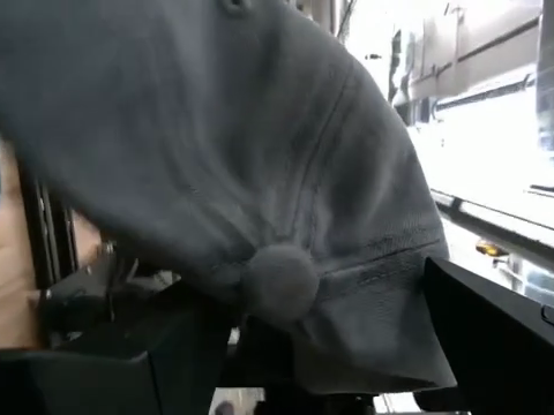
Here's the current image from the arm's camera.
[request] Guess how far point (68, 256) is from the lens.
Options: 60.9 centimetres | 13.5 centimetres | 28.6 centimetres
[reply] 60.9 centimetres
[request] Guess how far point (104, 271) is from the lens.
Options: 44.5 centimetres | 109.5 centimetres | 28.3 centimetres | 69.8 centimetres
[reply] 69.8 centimetres
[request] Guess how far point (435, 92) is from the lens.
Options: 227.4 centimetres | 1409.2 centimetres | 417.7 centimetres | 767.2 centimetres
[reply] 417.7 centimetres
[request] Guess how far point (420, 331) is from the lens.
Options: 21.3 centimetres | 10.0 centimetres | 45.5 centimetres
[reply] 10.0 centimetres
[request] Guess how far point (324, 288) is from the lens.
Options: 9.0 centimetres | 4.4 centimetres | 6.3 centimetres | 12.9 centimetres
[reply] 9.0 centimetres
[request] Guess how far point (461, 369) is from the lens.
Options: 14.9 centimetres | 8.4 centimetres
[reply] 8.4 centimetres
